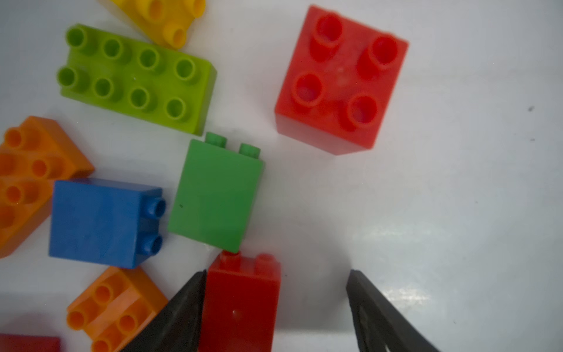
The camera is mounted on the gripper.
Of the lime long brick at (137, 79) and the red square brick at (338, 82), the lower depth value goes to the red square brick.
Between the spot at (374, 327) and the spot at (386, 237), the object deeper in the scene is the spot at (386, 237).
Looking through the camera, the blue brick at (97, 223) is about 0.082 m away.
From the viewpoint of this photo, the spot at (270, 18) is 0.095 m away.
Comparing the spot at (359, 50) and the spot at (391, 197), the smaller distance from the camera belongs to the spot at (359, 50).
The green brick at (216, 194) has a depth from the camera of 0.082 m.
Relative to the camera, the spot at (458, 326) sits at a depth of 0.097 m.
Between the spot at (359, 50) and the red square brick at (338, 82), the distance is 0.010 m.
